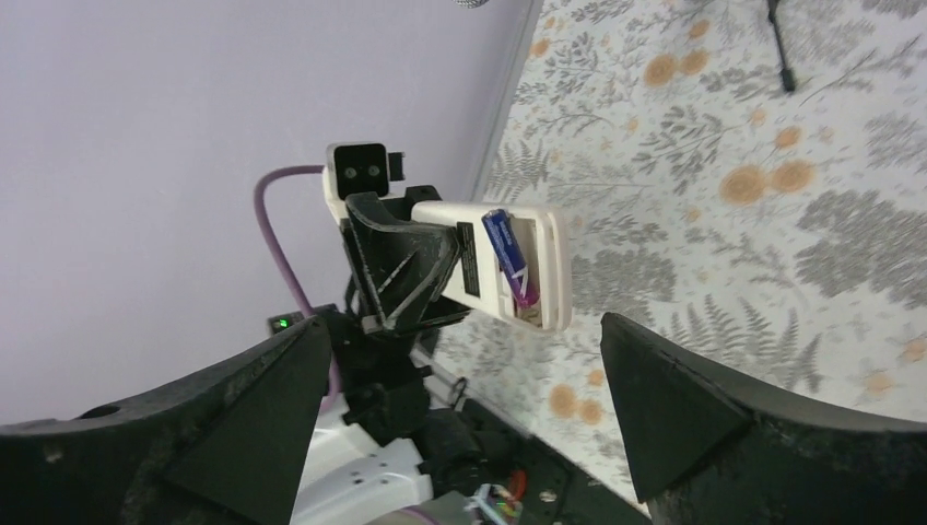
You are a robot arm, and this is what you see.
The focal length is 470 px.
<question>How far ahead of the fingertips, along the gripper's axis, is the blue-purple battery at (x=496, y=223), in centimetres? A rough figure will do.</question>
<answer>Around 6 centimetres to go.</answer>
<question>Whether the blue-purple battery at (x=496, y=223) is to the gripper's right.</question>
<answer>Yep.</answer>
